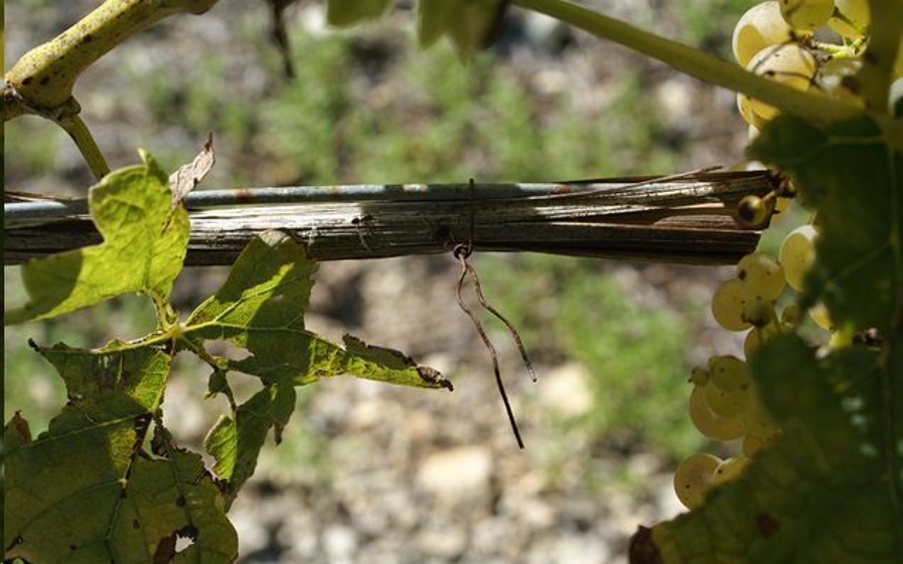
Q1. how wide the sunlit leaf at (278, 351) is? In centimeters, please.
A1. 7 centimeters

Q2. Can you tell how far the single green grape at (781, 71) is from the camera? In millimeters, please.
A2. 389 millimeters

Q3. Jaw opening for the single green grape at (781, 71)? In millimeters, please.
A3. 14 millimeters

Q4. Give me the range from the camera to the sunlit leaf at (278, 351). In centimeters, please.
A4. 45 centimeters

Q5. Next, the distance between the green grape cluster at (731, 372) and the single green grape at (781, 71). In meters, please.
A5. 0.07 meters

